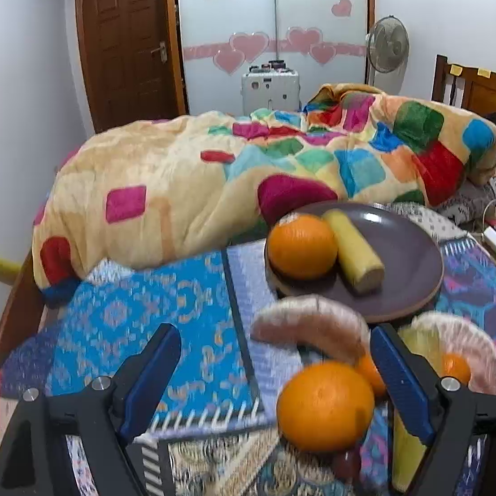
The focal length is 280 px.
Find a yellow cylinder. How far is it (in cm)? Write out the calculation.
Position in the image: (354, 251)
Endpoints: (338, 261), (366, 239)
Size in the image = sqrt((366 - 338)^2 + (261 - 239)^2) = 36 px
Real size ≈ 3.6 cm
Distance = focal length * real size / size in the image = 280 * 3.6 / 36 = 28.0 cm
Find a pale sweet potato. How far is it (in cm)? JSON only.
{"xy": [311, 329], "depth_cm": 20.5}
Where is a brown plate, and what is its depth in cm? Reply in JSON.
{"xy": [410, 255], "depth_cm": 28.6}
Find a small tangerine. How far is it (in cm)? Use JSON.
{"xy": [455, 367], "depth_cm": 16.0}
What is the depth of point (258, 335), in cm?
22.7
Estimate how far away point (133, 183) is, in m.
0.51
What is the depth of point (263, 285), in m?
0.28
